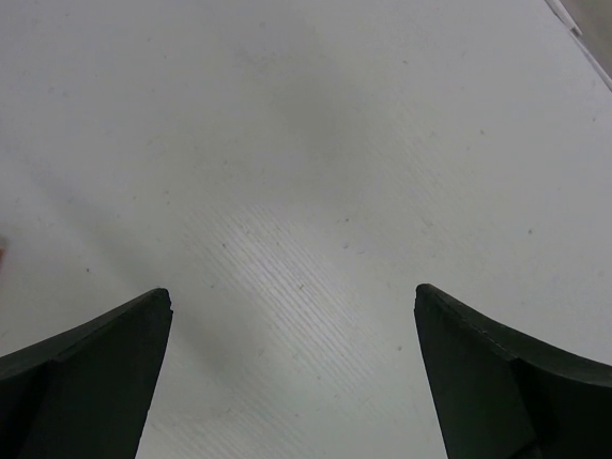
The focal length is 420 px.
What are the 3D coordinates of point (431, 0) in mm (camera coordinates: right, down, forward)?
(105, -191, 355)

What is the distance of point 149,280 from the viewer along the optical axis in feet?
0.88

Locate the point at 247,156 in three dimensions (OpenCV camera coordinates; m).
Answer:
(-0.040, -0.050, 0.295)

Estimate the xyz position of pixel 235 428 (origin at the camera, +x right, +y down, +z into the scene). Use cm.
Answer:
(-4.6, 12.9, 27.0)

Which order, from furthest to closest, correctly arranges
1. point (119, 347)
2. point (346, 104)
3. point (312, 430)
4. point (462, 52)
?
point (462, 52)
point (346, 104)
point (312, 430)
point (119, 347)

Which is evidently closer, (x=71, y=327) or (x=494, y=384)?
(x=494, y=384)

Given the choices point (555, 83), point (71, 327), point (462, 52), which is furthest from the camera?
point (555, 83)

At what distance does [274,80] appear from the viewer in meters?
0.31

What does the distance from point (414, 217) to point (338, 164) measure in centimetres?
7.2

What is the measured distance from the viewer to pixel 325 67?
0.32 metres

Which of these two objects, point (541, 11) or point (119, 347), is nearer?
point (119, 347)

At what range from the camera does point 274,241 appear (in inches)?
11.50

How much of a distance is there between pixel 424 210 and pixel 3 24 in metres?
0.31

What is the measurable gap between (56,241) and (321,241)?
16.9 cm

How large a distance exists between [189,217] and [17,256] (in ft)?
0.34

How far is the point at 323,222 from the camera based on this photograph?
0.996 feet

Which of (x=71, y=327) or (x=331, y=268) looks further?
(x=331, y=268)

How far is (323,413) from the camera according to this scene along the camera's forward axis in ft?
0.94

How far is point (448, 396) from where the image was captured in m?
0.11

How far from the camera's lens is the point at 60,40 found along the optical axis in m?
0.27

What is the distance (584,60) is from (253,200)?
343 mm

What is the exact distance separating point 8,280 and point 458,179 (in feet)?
1.05

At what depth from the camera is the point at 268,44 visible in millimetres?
309
